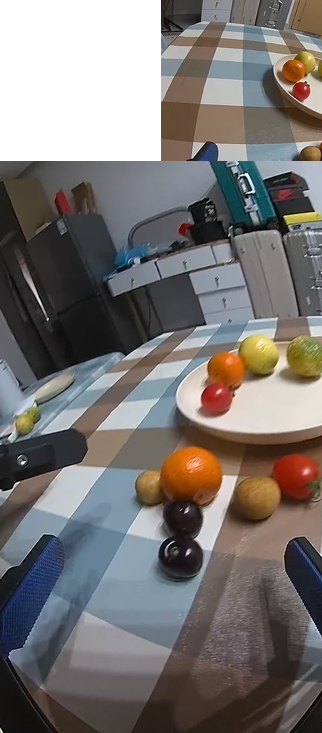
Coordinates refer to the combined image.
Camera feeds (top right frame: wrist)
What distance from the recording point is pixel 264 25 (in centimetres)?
176.8

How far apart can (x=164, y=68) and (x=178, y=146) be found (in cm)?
18.5

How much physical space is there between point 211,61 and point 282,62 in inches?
5.93

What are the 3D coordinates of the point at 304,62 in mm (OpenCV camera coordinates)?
(123, -37, 285)

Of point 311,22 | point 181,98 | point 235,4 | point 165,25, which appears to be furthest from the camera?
point 311,22

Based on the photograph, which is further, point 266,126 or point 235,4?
point 235,4

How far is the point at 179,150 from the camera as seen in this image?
161mm

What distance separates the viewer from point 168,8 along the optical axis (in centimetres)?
193.7

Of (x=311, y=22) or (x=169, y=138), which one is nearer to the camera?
(x=169, y=138)

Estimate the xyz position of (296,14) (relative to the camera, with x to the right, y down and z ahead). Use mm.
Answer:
(820, -1098, 2205)

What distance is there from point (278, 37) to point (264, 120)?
352 millimetres

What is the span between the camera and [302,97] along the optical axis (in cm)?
22.9

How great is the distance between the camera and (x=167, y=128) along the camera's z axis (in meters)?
0.184

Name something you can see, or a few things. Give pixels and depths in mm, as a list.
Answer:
- small tomato (301, 90): 230 mm
- yellow fruit (307, 61): 285 mm

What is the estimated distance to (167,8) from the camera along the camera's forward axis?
76.37 inches

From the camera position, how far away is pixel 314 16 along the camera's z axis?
86.79 inches

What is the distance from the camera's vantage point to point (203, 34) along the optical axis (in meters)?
0.450

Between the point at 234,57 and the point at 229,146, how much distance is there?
214 mm
